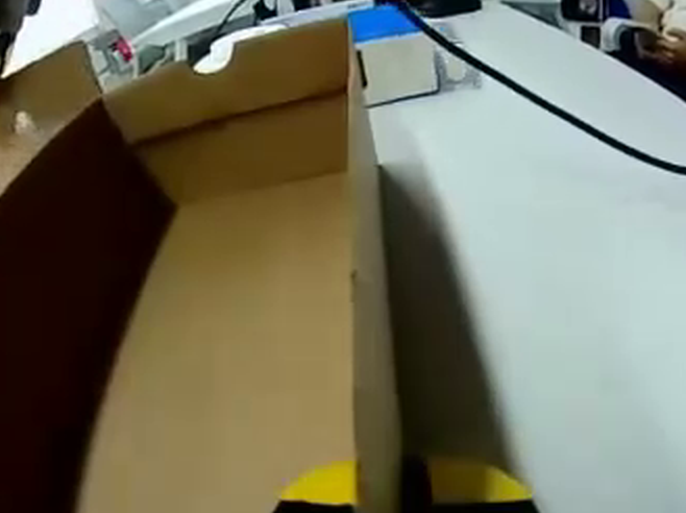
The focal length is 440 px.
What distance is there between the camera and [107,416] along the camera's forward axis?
0.538 ft

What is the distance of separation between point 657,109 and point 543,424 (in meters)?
0.259

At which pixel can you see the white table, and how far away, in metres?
[657,345], 0.127 metres

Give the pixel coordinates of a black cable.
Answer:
[589,130]

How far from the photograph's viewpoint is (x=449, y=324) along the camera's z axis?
6.33 inches

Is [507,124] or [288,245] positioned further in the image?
[507,124]

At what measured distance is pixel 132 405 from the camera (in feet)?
0.545

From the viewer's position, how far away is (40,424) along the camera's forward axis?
0.148 m

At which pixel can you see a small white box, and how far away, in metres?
(397, 69), 0.310 metres

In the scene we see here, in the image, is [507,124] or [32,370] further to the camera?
[507,124]

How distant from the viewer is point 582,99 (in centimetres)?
27.2

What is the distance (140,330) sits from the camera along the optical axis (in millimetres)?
198

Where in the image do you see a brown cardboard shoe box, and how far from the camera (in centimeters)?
(240, 303), 19.6 centimeters

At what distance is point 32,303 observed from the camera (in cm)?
16.4

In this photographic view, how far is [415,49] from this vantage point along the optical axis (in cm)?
29.7

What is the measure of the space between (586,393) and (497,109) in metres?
0.218

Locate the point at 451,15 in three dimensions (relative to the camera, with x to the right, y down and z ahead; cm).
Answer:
(14.0, -33.2, 52.6)

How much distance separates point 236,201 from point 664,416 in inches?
9.57

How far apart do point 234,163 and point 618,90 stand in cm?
28.4

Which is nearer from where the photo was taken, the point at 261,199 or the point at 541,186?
the point at 541,186

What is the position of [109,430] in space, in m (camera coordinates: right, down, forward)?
(-0.101, 0.072, 0.158)
